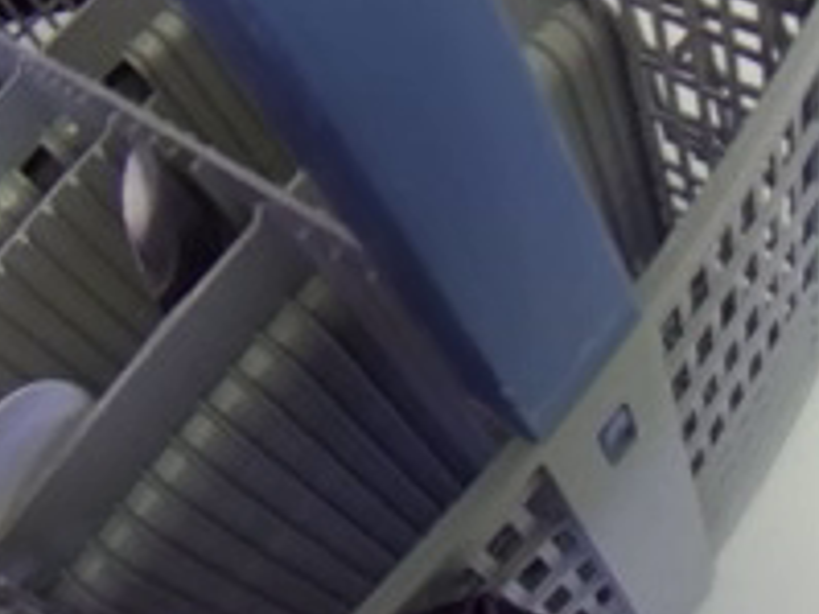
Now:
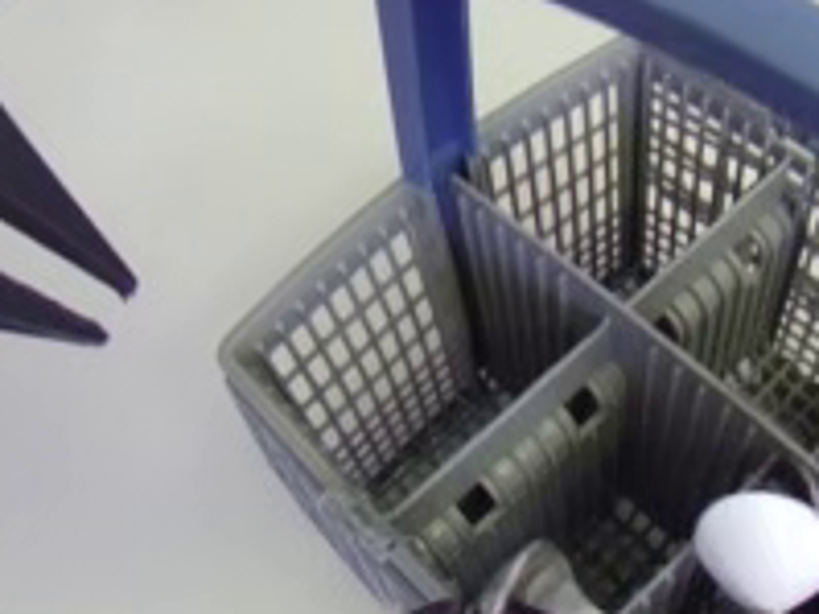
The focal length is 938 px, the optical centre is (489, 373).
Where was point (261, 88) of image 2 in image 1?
hidden
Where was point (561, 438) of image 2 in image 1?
[25, 203]
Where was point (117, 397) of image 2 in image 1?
out of view
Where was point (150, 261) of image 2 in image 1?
out of view
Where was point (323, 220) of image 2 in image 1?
hidden
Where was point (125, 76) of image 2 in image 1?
out of view
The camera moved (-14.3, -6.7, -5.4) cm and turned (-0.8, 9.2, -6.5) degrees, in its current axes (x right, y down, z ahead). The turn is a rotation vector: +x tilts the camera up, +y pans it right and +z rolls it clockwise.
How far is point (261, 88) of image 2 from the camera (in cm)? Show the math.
Same point in image 1: hidden, so can't triangulate
Depth ≈ 43.0 cm
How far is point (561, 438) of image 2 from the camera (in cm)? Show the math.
Same point in image 1: (25, 203)
Lens distortion: too large to triangulate
Depth ≈ 22.6 cm
